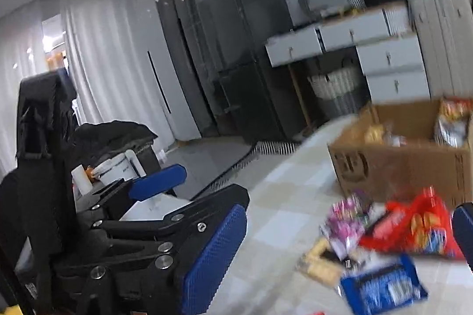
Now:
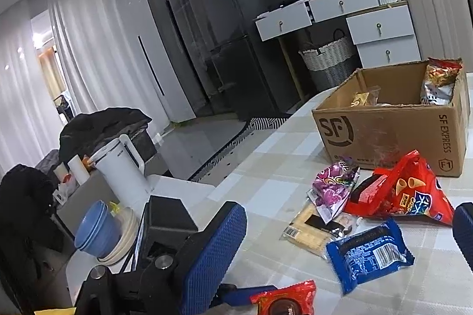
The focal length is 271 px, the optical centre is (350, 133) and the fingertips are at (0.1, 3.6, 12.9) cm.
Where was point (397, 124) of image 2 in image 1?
[413, 162]
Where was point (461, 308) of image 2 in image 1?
out of view
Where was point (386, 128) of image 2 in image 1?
[401, 165]
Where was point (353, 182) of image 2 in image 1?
[368, 217]
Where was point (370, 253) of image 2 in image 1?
[385, 288]
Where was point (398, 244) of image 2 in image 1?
[413, 280]
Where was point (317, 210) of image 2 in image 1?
[330, 244]
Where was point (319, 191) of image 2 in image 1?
[333, 226]
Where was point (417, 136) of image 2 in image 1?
[432, 174]
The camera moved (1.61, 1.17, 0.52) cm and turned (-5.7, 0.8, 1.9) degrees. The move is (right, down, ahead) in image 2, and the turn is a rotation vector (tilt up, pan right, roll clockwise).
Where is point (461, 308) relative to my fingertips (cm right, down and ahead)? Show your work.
Same point in image 1: out of view, so can't triangulate
Depth by eye ≈ 17.7 cm
Right of the camera ≈ 9.3 cm
Down from the camera ≈ 14.6 cm
Offset = (right, down, depth) - fingertips = (9.3, 14.6, 17.7) - (0.1, 3.6, 12.9) = (9.2, 11.0, 4.8) cm
Between the fingers? no
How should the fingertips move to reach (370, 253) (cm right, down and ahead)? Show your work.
Same point in image 1: (385, 288)
Lens distortion: too large to triangulate
Depth by eye ≈ 23.4 cm
Right of the camera ≈ 1.9 cm
Down from the camera ≈ 11.2 cm
Offset = (right, down, depth) - fingertips = (1.9, 11.2, 23.4) - (0.1, 3.6, 12.9) = (1.8, 7.6, 10.5) cm
Between the fingers? no
